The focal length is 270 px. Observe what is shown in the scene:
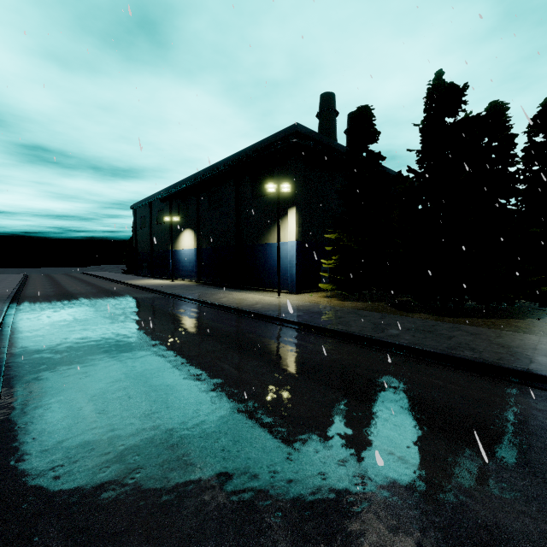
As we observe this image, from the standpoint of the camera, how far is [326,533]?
3480mm

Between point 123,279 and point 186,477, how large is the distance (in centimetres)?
4911

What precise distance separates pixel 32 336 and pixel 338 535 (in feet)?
49.6

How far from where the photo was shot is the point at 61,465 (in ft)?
15.3

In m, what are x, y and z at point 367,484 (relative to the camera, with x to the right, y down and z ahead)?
(1.45, 3.27, 4.25)

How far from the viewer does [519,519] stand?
12.0ft

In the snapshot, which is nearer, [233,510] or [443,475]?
[233,510]

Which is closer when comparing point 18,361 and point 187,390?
point 187,390

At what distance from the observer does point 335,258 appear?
963 inches

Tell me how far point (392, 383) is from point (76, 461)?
7397 millimetres

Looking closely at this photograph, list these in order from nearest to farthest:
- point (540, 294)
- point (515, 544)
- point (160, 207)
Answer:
point (515, 544), point (540, 294), point (160, 207)

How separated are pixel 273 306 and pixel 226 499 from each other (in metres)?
15.0

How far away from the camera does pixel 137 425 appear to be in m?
5.80

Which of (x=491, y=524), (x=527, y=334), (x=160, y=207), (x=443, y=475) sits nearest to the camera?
(x=491, y=524)

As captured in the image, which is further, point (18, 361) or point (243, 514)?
point (18, 361)

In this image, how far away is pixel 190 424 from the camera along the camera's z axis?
582cm

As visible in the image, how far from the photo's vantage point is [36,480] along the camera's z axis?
4.34 meters

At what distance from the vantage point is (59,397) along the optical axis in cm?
697

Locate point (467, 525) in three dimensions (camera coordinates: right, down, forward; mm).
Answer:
(2548, 3298, 3584)

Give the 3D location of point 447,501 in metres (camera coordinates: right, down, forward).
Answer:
(2.51, 3.28, 3.94)

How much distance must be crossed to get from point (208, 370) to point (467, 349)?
9.03 m

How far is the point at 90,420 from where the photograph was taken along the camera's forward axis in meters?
5.96

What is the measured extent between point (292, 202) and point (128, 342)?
1939 centimetres
